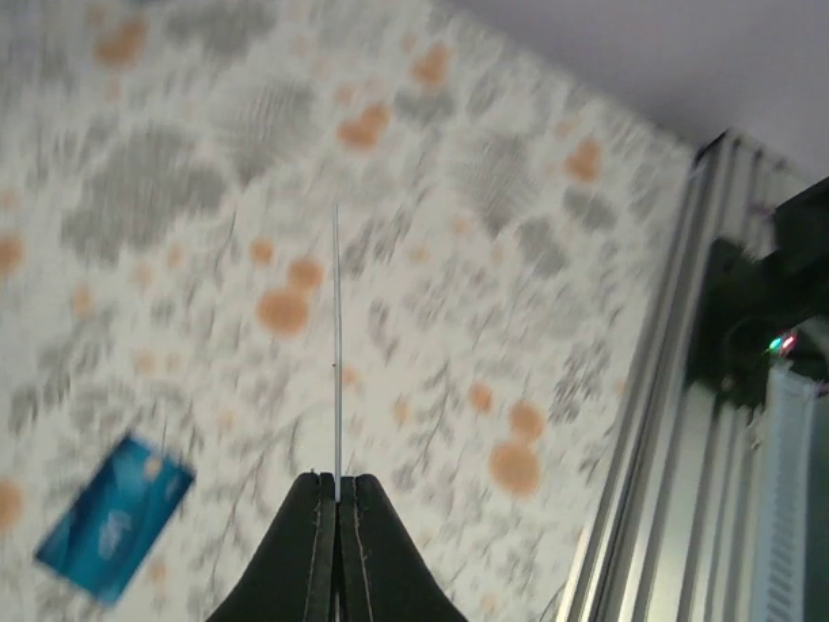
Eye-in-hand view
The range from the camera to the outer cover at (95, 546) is 331 millimeters.
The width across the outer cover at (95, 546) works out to 50 millimeters.
